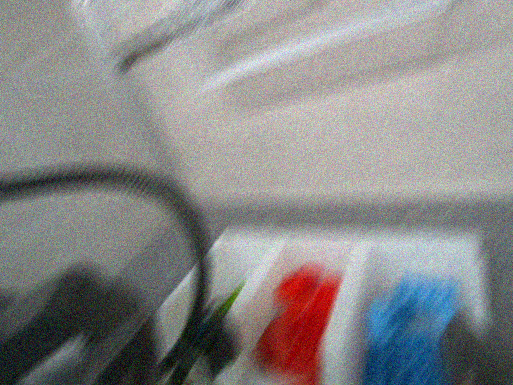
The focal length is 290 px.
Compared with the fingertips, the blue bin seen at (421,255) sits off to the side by 0.141 m to the right.
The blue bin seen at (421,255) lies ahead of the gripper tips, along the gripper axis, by 0.188 m.
